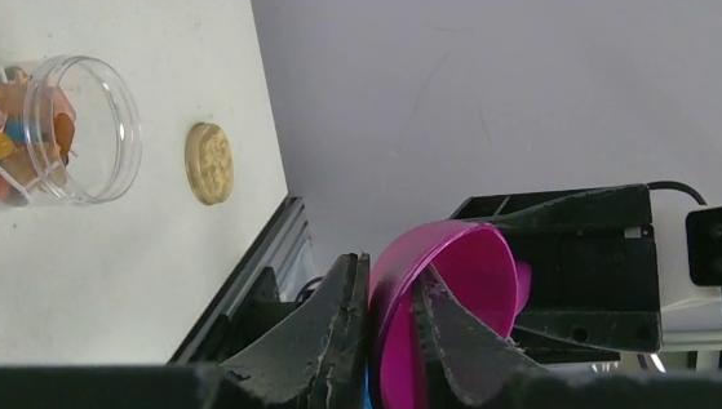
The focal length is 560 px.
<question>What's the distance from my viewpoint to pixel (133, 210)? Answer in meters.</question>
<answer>approx. 0.459 m</answer>
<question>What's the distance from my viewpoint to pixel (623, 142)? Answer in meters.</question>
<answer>approx. 0.785 m</answer>
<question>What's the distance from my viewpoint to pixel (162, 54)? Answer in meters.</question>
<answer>approx. 0.522 m</answer>
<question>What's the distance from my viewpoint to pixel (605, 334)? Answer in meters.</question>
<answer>approx. 0.259 m</answer>
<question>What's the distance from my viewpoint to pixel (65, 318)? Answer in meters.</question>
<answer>approx. 0.373 m</answer>
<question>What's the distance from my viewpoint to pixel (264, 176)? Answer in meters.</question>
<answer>approx. 0.770 m</answer>
